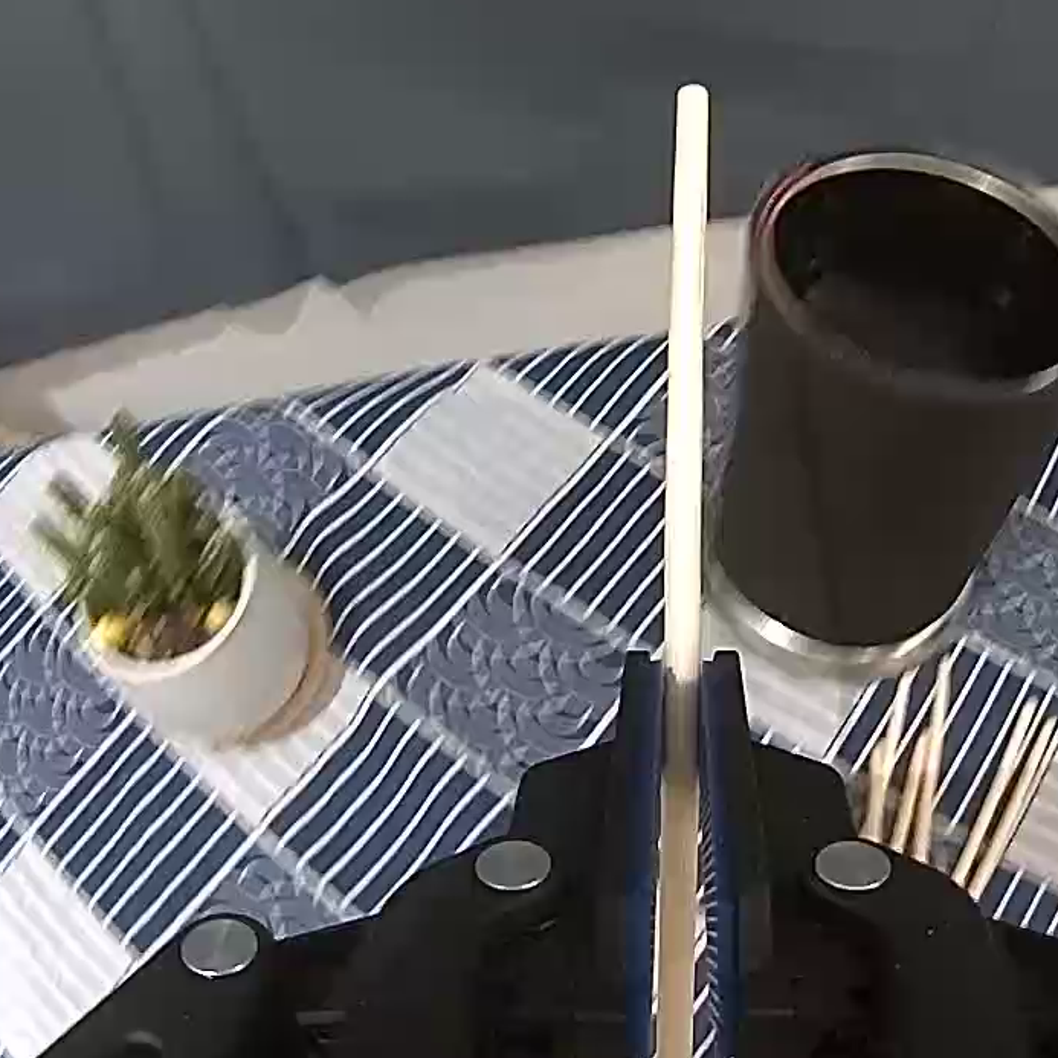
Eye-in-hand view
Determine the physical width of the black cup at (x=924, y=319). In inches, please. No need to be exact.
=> 4 inches
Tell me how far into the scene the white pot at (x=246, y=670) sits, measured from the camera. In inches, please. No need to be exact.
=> 11 inches
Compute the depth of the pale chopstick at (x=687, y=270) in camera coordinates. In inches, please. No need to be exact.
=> 5 inches
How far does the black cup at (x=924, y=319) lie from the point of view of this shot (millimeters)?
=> 306 millimeters
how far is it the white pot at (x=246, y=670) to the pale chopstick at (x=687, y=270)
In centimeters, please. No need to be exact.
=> 23 centimeters
